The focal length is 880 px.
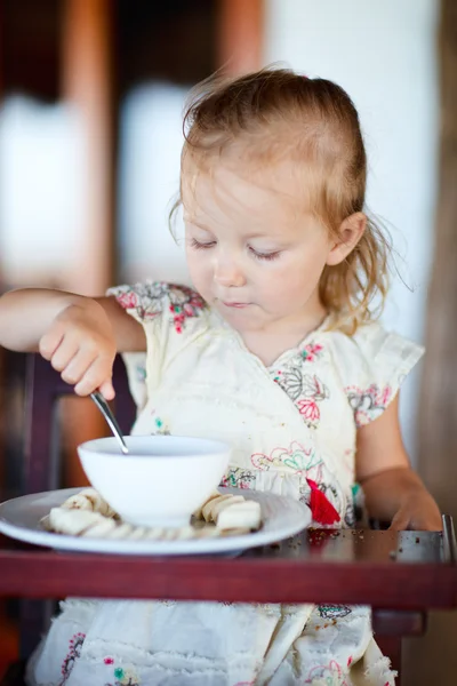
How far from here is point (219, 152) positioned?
112 cm

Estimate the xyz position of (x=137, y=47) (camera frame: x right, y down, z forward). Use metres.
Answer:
(-0.28, -0.91, 2.68)

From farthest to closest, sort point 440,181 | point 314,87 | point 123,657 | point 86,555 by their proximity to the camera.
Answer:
point 440,181, point 314,87, point 123,657, point 86,555

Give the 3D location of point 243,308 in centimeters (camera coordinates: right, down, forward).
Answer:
(2, -5, 120)

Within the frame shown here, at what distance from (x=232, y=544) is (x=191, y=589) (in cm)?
5

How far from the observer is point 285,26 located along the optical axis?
2475mm

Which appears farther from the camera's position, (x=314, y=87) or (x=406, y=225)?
(x=406, y=225)

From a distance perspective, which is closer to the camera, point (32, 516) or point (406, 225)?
point (32, 516)

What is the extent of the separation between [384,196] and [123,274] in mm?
881

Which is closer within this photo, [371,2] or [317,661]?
[317,661]

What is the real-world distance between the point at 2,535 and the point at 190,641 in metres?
0.31

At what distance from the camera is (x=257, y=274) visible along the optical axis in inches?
44.5

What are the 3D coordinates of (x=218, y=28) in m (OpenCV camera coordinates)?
(-0.03, -0.93, 2.59)

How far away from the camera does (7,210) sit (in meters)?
2.71

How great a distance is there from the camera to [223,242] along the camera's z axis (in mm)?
1111

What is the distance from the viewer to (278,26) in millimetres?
2486

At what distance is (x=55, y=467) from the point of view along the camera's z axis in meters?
1.33

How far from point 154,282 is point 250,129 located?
35 cm

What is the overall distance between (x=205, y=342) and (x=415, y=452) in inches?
49.0

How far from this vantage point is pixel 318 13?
7.98 feet

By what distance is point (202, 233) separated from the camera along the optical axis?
1134 mm

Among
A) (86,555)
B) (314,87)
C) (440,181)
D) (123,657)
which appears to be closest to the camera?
(86,555)

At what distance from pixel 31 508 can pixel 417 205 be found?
67.8 inches
